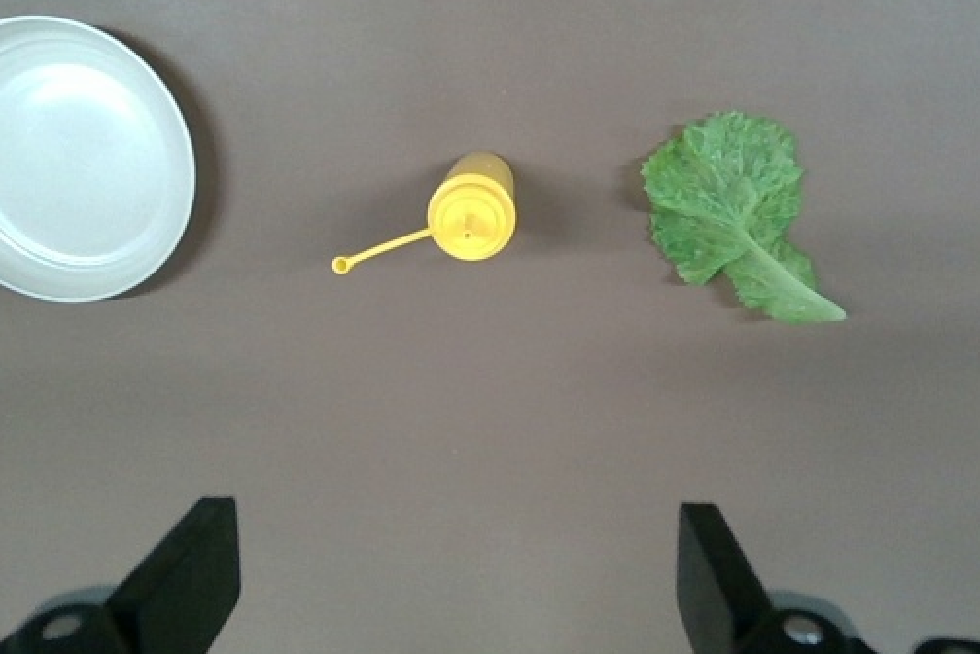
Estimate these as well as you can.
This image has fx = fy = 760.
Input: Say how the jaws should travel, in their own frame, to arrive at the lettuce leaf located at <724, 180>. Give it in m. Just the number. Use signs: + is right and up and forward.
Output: +0.161, +0.064, +0.369
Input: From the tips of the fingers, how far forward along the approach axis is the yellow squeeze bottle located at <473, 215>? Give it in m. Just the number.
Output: 0.239
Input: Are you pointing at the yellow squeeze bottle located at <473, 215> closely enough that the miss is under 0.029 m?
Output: no
